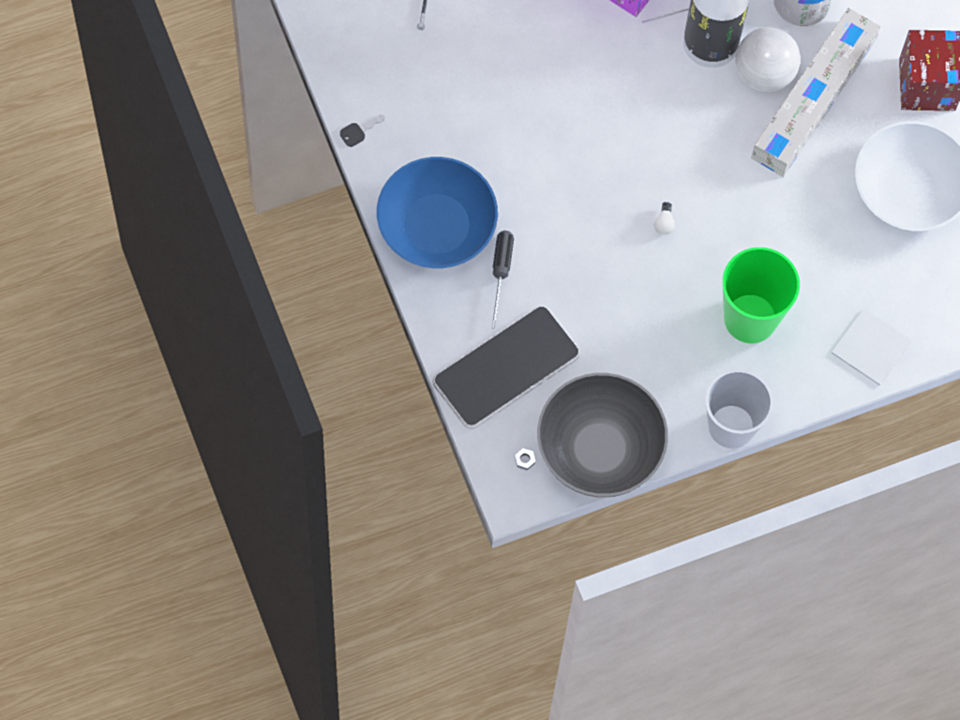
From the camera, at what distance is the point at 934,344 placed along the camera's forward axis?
3.486 metres

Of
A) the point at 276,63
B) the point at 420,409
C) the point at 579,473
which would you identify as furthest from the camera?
the point at 420,409

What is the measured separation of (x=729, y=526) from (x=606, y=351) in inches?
23.32

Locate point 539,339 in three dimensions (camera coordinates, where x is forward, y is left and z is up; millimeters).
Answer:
(3466, -65, 22)

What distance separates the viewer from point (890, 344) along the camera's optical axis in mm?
3480

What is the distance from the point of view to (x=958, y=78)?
3.518 m

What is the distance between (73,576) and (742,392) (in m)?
1.246

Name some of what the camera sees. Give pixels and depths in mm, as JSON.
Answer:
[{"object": "key", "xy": [358, 130], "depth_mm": 3554}, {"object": "screwdriver", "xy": [502, 262], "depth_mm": 3487}]

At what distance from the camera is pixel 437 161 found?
11.516 ft

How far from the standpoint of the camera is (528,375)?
345.1cm

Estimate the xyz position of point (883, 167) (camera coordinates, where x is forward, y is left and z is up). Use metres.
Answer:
(3.554, -0.455, 0.217)

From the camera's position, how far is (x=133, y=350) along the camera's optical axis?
442.2cm

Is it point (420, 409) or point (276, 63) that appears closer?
point (276, 63)

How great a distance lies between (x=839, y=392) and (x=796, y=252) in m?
0.171

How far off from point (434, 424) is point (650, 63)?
94.1 centimetres

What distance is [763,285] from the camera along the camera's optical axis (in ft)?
11.390

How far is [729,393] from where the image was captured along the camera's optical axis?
11.229ft
